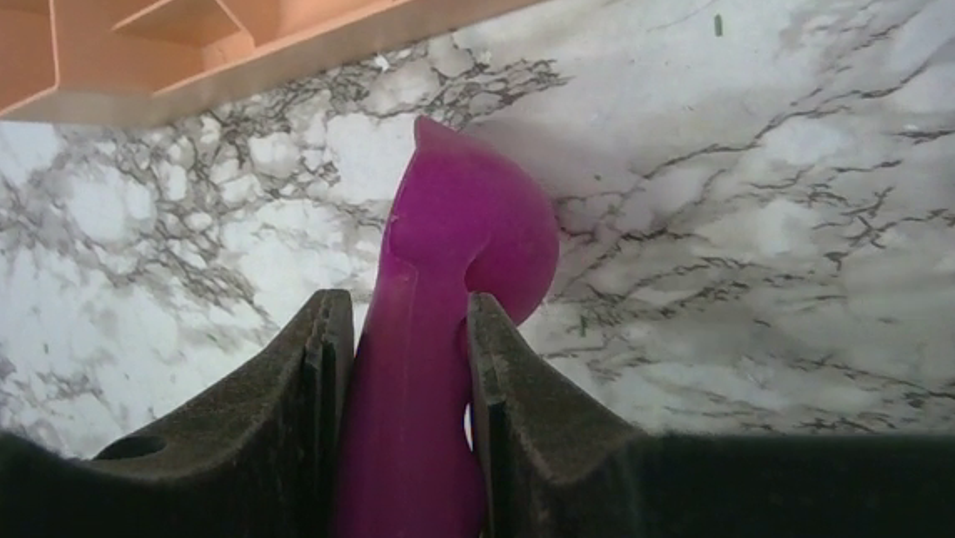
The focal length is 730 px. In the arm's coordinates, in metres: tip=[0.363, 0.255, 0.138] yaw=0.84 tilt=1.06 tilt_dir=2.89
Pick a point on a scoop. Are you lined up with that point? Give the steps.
Scoop: at (471, 229)
Where the gripper would land if it went straight down: (412, 310)
Offset right in the picture ≈ -0.012 m (as if seen from straight overhead; perspective puts the point's pixel right of the landing spot)
Offset up in the picture ≈ 0.016 m
Picture right, in the arm's axes = (cos(yaw), sin(yaw)) = (cos(0.84), sin(0.84)) = (0.667, 0.745)
Picture up, in the arm's axes = (-sin(yaw), cos(yaw)) = (-0.745, 0.667)
Move = offset right * picture right + offset up * picture up = -0.012 * (0.667, 0.745) + 0.016 * (-0.745, 0.667) = (-0.020, 0.002) m
Target = tip + move = (0.363, 0.255) + (-0.020, 0.002) = (0.343, 0.257) m
Length of the move = sqrt((-0.020)^2 + 0.002^2) = 0.02010 m
Lined up (within 0.02 m)? 0.02010 >= 0.02, so no
